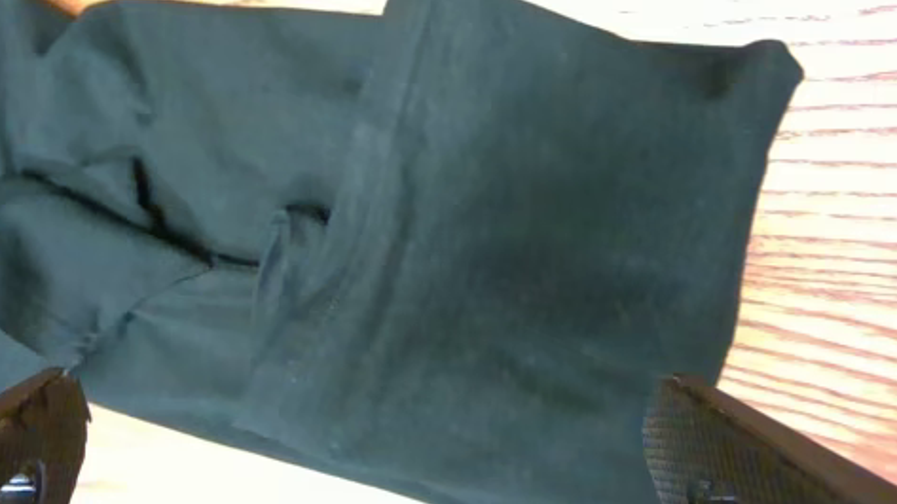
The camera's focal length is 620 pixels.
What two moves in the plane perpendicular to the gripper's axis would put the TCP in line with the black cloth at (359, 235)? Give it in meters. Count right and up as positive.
-0.003, -0.064
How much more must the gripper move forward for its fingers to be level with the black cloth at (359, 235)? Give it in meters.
0.165
